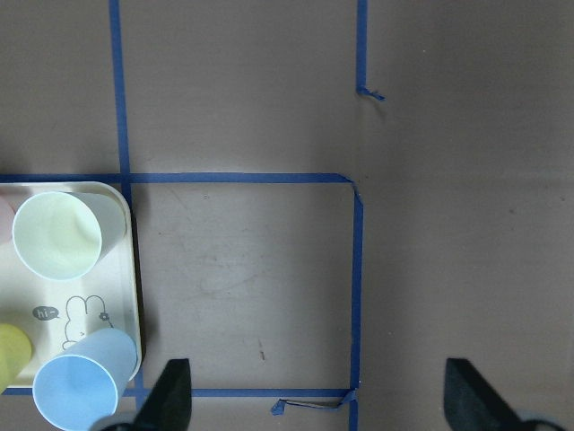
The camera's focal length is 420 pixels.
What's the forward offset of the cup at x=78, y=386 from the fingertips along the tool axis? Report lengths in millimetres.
roughly 248 millimetres
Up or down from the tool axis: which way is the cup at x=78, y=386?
down
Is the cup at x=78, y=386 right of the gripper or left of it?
left
